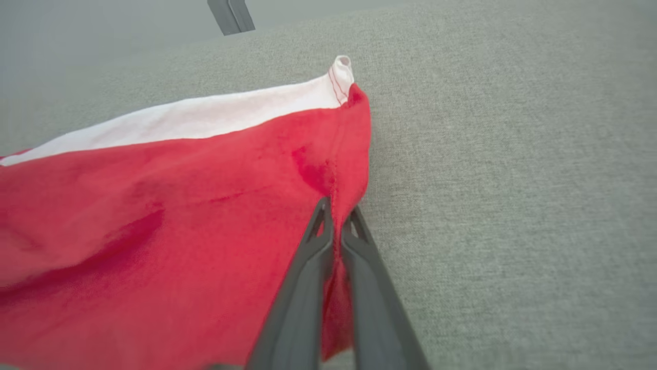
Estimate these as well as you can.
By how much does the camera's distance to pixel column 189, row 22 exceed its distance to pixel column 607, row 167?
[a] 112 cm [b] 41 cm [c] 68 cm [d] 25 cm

[b] 41 cm

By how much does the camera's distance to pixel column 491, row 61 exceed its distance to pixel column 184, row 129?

3 cm.

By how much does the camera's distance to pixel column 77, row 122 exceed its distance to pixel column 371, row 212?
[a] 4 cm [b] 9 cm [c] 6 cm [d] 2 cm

[b] 9 cm

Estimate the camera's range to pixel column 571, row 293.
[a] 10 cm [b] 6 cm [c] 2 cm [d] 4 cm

[a] 10 cm

